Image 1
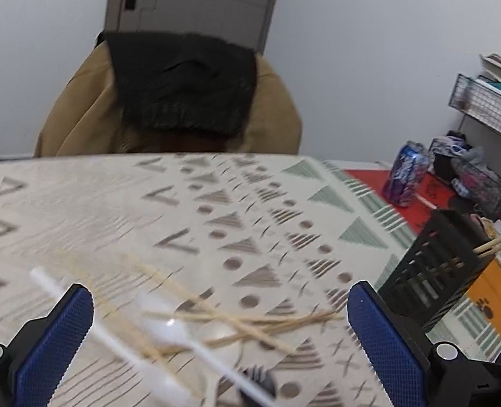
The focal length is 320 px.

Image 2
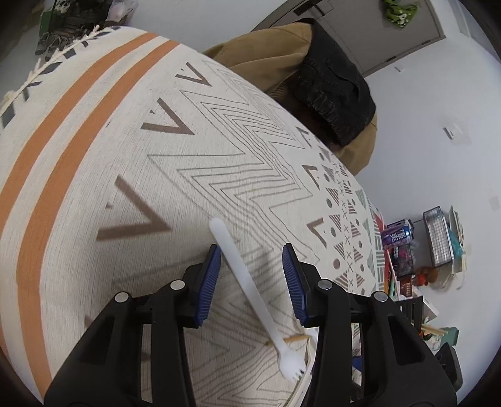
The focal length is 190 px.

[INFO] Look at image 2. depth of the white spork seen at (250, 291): 13 cm
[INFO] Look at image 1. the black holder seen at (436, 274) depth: 27 cm
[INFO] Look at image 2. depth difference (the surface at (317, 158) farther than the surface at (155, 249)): 21 cm
